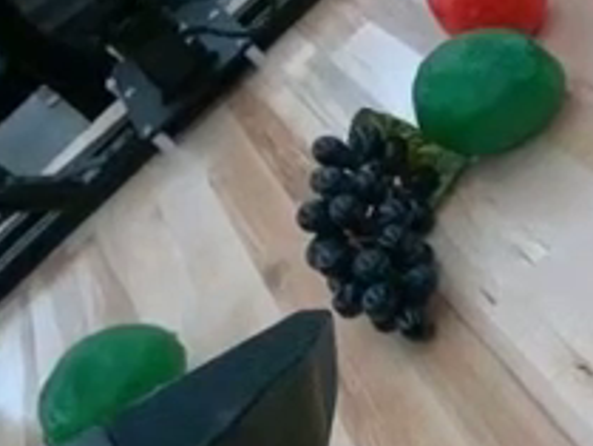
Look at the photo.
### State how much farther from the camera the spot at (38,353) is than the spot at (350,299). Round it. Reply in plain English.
By about 0.28 m.

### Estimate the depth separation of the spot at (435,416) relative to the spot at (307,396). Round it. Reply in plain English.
Roughly 0.32 m farther from the camera.

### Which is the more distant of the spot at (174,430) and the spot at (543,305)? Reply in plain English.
The spot at (543,305), I'd say.

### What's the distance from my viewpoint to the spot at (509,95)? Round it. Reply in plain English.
Looks like 0.47 m.

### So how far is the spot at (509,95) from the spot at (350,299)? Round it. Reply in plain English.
0.13 m or so.

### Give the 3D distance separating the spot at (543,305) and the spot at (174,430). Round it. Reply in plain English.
It comes to 0.36 m.

